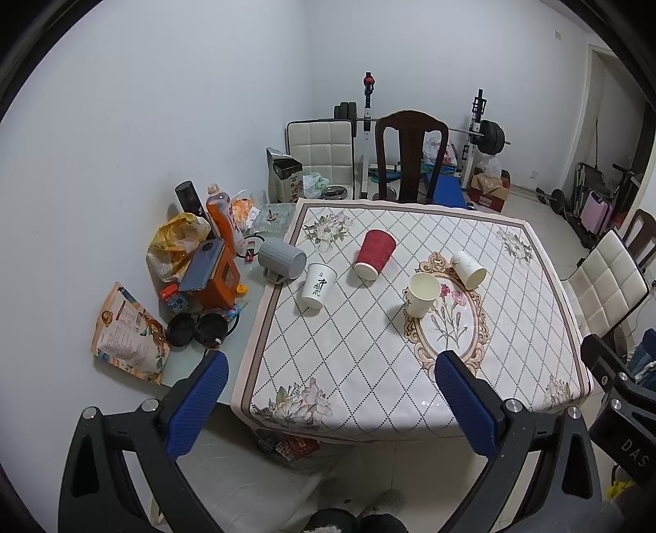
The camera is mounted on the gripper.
Prompt: With the gripper camera view in mind, would the plain white cup @ [320, 278] be wider than 4.1 inches? Yes or no?
Response: no

Prompt: Is the red cup @ [379, 245] narrower than a width of 7.1 inches? Yes or no?
Response: yes

Prompt: camera frame: the location of the grey mug @ [283, 261] relative to the plain white cup @ [320, 278], as left/right, up/down, forward/back distances?
Response: left by 3.5 inches, up by 1.6 inches and forward by 1.3 inches

Prompt: To move the red cup @ [379, 245] onto the spot where the grey mug @ [283, 261] is, which way and how far in camera left/right, up/down and forward/back?
Response: left by 9.2 inches, down by 1.6 inches and back by 0.5 inches

